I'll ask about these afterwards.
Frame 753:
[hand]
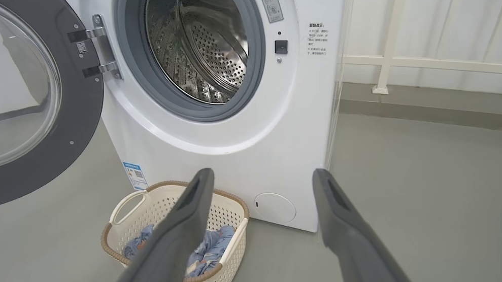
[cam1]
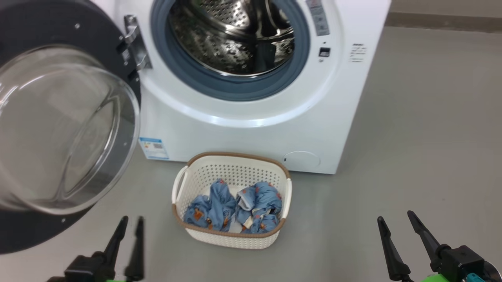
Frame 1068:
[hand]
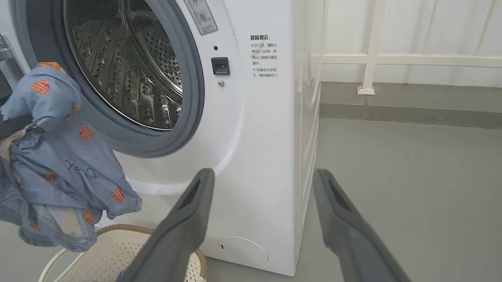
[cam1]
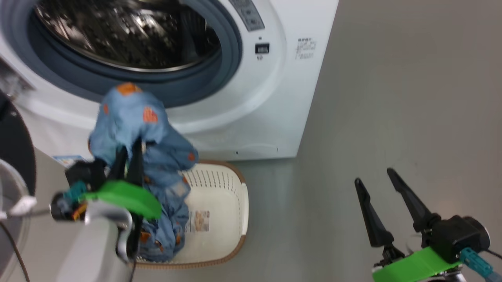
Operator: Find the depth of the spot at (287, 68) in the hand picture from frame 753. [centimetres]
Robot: 43.2 cm
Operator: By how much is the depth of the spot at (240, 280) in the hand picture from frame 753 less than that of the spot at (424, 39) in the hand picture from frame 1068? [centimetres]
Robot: 40.5 cm
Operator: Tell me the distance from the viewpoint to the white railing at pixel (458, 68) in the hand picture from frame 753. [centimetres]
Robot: 100.4 cm
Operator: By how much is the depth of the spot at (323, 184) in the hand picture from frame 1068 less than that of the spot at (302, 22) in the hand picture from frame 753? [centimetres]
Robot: 27.4 cm
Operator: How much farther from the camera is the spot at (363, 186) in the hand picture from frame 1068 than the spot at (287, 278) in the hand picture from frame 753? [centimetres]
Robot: 19.8 cm
